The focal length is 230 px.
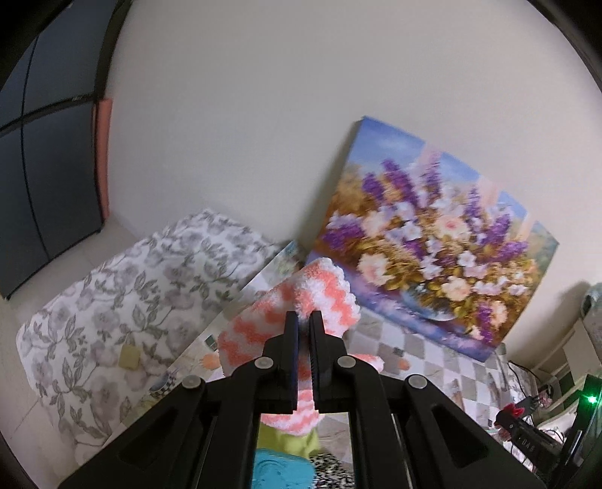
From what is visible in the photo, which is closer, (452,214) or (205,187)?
(452,214)

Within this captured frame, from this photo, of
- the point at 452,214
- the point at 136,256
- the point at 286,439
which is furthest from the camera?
the point at 136,256

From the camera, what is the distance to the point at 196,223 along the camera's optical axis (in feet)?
2.02

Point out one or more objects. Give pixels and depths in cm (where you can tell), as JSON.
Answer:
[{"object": "fluffy orange-and-white zigzag sock", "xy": [301, 301], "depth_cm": 11.7}, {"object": "teal cloth", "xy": [282, 470]}, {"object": "green cloth", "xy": [290, 440], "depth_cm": 26.1}, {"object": "floral pillow", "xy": [124, 301], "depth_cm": 35.6}]

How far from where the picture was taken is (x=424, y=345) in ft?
1.55

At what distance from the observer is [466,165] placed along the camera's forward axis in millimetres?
361

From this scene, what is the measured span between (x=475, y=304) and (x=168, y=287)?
692mm

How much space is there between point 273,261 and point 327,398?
1.565 feet

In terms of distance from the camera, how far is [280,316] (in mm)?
119

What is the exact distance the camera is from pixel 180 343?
340mm

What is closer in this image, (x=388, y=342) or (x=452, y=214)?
(x=452, y=214)

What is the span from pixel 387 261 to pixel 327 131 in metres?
0.32

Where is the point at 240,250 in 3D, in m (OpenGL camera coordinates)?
(-0.152, 0.021, -0.576)

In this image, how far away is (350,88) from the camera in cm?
39.9

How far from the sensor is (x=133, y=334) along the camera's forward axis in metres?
0.31

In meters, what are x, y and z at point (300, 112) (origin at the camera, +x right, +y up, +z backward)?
(0.001, 0.348, -0.471)

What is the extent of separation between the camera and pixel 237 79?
18.92 inches

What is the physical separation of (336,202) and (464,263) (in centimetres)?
32.1
